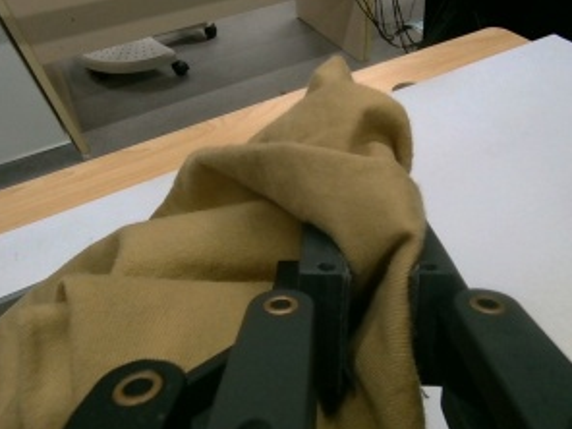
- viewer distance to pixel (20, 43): 47.5 inches
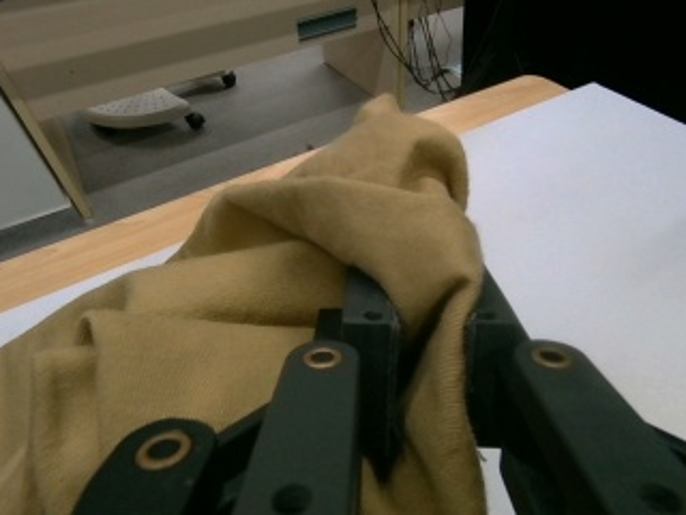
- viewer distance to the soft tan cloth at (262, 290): 5.0 inches
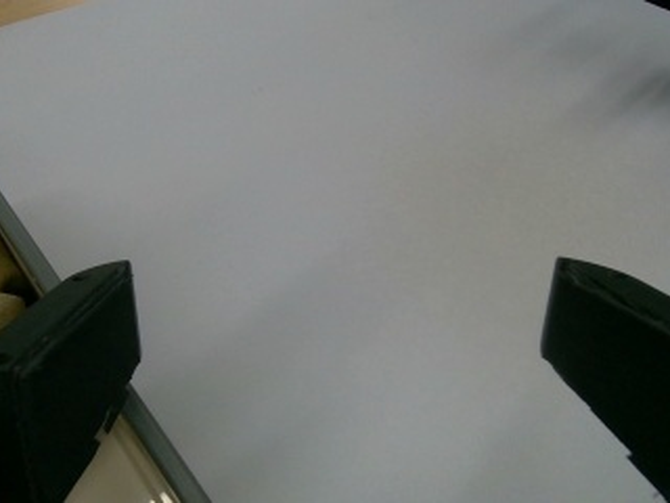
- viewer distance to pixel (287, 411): 7.5 inches
